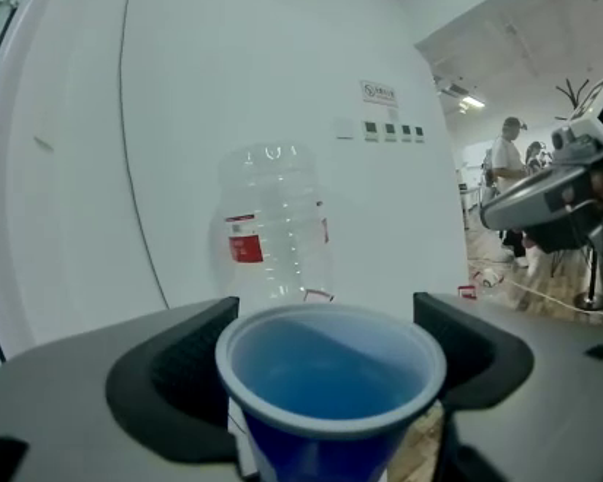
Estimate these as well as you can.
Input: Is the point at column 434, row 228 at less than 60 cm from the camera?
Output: nope
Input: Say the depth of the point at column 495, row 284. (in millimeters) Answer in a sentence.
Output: The camera sees the point at column 495, row 284 at a depth of 1103 mm.
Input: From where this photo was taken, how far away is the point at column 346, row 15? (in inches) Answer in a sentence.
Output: The point at column 346, row 15 has a depth from the camera of 30.5 in.
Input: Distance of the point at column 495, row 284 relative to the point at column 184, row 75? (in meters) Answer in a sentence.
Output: Between the point at column 184, row 75 and the point at column 495, row 284, the distance is 1.866 m.
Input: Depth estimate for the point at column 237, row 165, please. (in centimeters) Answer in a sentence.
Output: In this image, the depth of the point at column 237, row 165 is roughly 43.6 cm.
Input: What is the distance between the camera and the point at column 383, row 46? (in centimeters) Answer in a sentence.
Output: The point at column 383, row 46 is at a depth of 90.0 cm.
